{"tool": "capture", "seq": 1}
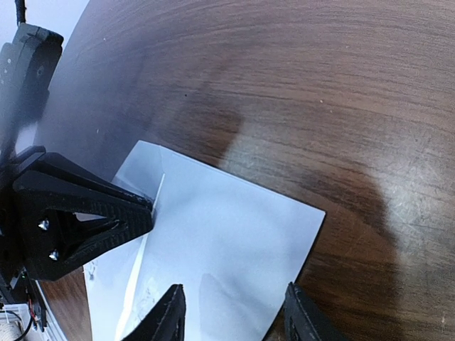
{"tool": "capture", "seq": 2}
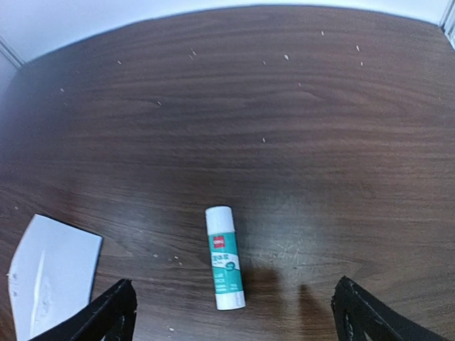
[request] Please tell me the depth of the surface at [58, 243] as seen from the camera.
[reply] Maybe 23.8 cm.
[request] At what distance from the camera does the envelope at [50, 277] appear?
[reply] The envelope at [50, 277] sits about 21.9 cm away.
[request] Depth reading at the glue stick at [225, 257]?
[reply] 18.7 cm.
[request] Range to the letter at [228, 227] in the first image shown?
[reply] Around 11.4 cm.
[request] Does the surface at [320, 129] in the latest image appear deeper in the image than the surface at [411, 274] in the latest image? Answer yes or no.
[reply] Yes
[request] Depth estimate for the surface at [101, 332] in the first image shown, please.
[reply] It's about 16.0 cm away.
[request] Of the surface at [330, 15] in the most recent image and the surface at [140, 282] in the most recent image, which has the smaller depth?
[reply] Going with the surface at [140, 282] in the most recent image.
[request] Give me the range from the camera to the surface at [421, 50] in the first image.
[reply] It's roughly 7.7 cm from the lens.
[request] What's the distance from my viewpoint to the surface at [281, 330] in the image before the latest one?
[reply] Looks like 9.2 cm.
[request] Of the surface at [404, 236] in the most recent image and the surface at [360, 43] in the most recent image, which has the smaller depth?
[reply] The surface at [404, 236] in the most recent image is the nearer one.
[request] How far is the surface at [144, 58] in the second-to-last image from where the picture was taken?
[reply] About 18.9 cm.
